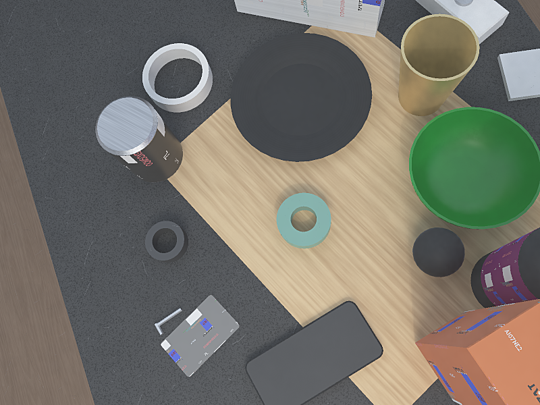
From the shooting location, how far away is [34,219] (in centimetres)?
163.1

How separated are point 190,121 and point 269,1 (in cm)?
19.5

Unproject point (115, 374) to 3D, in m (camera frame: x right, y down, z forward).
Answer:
(-0.189, 0.209, 0.596)

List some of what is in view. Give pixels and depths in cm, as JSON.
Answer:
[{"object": "card", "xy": [200, 335], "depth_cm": 59.5}, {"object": "phone", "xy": [314, 358], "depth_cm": 56.5}, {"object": "can", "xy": [139, 139], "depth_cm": 55.0}, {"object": "plate", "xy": [301, 97], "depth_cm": 65.7}]

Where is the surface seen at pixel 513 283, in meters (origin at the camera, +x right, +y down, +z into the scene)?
(0.223, 0.074, 0.449)

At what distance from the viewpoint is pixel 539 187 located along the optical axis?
544 mm

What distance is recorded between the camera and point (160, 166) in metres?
0.61

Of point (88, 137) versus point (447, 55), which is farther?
point (88, 137)

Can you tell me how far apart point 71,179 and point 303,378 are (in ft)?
1.32

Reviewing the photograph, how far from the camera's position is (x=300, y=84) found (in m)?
0.66

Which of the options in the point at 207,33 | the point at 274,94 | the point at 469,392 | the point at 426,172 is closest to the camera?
the point at 469,392

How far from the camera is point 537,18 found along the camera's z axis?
1611 millimetres

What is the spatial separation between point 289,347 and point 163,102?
357 mm

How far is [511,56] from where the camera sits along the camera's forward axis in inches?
25.01

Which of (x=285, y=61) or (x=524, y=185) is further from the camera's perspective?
(x=285, y=61)

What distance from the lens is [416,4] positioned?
68.0cm

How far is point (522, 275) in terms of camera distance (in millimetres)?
424

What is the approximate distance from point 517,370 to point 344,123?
371 millimetres
